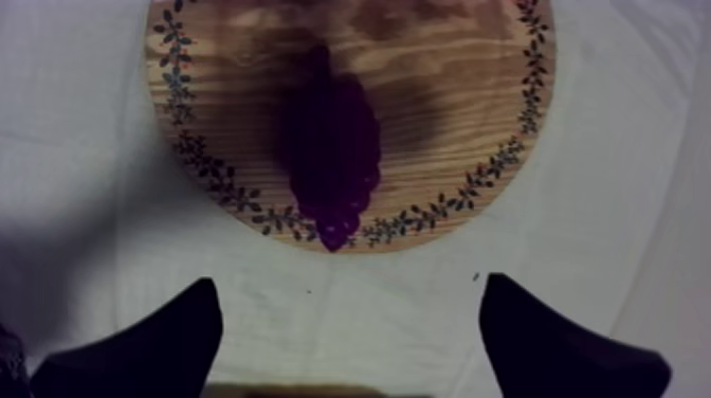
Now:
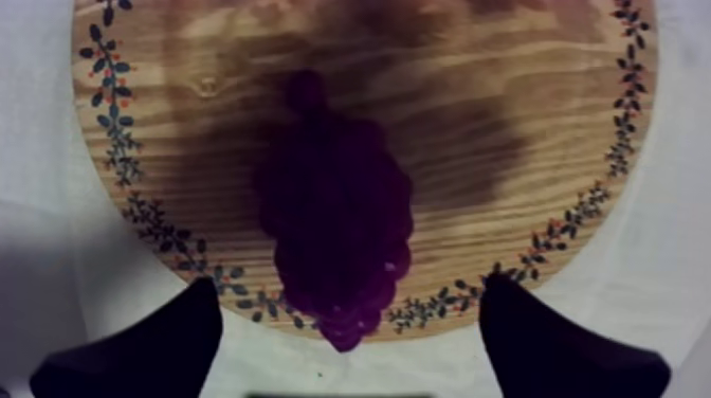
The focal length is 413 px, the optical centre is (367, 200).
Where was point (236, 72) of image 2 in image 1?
[265, 51]
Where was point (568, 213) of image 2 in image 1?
[492, 158]
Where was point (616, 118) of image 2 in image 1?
[524, 91]
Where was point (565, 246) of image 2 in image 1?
[492, 184]
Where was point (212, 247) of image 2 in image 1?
[238, 173]
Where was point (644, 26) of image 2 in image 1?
[544, 27]
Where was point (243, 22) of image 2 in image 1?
[271, 18]
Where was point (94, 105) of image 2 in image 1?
[161, 65]
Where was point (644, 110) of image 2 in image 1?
[547, 86]
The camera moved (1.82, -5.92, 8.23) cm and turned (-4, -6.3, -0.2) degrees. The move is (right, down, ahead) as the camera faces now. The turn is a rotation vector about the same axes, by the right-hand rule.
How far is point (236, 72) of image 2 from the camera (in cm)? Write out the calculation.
Match in image 1: (265, 51)
Lens distortion: too large to triangulate
Estimated depth ~ 16.5 cm
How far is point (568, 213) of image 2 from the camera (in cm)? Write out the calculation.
Match in image 1: (492, 158)
Lens distortion: too large to triangulate
Estimated depth ~ 20.7 cm
